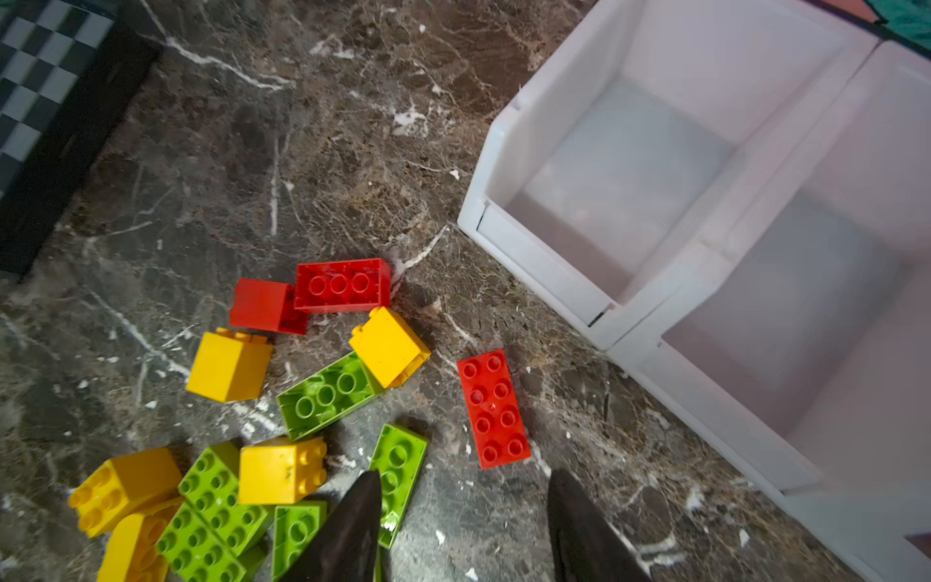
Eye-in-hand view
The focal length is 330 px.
Measure the sideways offset of the red studded plastic brick at (x=502, y=447) from the jaws.
A: left: 2.4 centimeters B: right: 2.4 centimeters
Answer:
B
Report the depth value at the green brick at (x=325, y=396).
A: 10.9 centimeters B: 22.4 centimeters
Answer:
B
Lateral offset direction of the green brick at (x=325, y=396) relative to the TCP: left or right?
A: left B: right
Answer:
A
